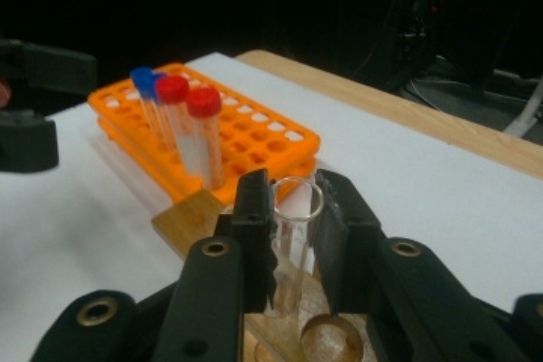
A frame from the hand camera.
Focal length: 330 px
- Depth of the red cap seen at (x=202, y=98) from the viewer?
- 19.2 cm.
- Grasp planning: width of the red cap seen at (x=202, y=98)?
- 1.9 cm.
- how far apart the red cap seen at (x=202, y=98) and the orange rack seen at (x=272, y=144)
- 10.3 cm.
